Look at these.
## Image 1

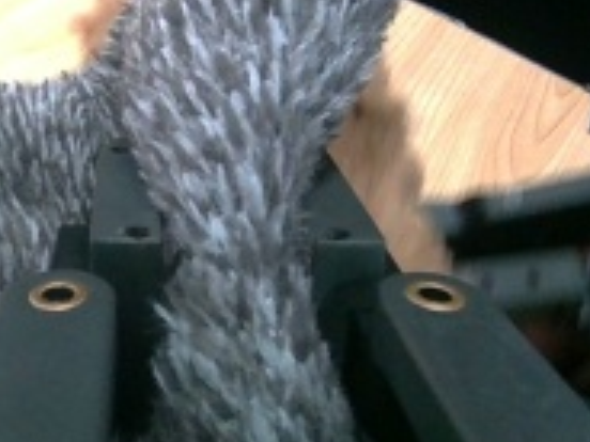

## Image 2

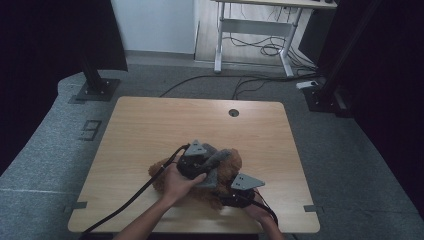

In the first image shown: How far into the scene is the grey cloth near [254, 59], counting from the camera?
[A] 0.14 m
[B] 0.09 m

[B] 0.09 m

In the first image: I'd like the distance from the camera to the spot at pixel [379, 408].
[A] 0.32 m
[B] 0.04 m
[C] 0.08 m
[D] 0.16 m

[C] 0.08 m

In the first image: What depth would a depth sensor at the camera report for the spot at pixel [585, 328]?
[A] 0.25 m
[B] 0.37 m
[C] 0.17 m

[C] 0.17 m

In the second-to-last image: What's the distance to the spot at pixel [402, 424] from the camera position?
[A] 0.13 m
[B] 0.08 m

[B] 0.08 m

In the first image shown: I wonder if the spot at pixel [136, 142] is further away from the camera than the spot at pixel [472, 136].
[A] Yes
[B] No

[B] No

